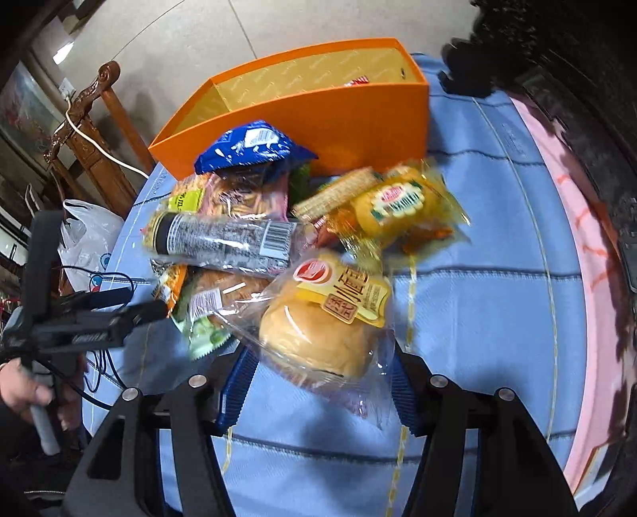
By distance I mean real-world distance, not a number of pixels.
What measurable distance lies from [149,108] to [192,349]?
0.720 m

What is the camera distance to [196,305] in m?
0.188

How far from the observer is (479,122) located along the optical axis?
26.8 cm

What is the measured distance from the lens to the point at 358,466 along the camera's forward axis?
0.153 m

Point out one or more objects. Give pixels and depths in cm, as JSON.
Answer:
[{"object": "open orange cardboard box", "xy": [318, 115], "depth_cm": 20.0}, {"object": "yellow cake packet", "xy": [397, 203], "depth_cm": 17.1}]

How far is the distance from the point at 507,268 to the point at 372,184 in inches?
6.25

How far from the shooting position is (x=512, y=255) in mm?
188

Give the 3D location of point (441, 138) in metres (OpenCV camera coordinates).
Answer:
(0.168, -0.182, 0.268)

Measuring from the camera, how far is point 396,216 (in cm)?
17.3

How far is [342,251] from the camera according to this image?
221 mm

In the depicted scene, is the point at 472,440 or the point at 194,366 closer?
the point at 472,440

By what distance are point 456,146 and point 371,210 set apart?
0.202 metres

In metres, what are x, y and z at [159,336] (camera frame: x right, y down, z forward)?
(-0.200, 0.082, 0.252)

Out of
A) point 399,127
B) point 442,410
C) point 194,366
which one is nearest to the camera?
point 442,410

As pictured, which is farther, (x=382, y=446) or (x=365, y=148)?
(x=365, y=148)

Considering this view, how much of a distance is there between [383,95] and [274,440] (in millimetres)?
321

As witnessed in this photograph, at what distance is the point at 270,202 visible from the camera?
217mm

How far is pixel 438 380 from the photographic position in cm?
7.4
